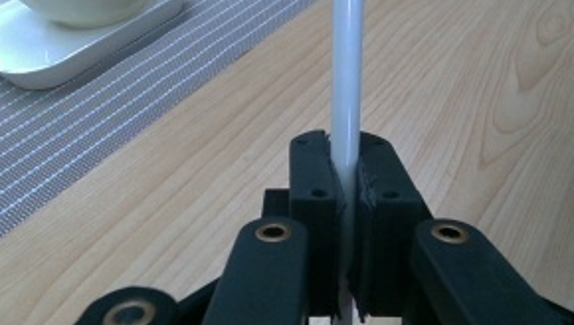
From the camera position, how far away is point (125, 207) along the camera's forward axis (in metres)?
0.213

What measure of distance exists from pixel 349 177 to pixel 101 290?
0.138 m

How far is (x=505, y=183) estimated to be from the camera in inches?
8.10

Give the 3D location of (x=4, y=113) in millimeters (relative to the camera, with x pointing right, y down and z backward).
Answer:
(-169, -29, -266)

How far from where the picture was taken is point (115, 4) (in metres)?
0.306

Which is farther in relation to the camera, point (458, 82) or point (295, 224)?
point (458, 82)

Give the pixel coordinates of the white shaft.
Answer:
(345,38)

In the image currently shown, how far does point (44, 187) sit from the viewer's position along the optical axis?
8.83 inches

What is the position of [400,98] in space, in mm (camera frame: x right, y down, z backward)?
(68, -38, -253)

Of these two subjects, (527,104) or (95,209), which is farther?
(527,104)

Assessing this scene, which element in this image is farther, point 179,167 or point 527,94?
point 527,94

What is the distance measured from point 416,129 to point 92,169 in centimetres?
17.5

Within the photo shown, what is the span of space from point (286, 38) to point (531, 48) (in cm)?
16.6

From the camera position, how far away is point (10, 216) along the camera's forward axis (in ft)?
0.697

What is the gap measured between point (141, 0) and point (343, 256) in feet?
0.976

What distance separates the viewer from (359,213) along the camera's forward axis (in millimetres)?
88

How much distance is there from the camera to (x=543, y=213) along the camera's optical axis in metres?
0.192

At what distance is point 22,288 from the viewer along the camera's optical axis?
18.6cm
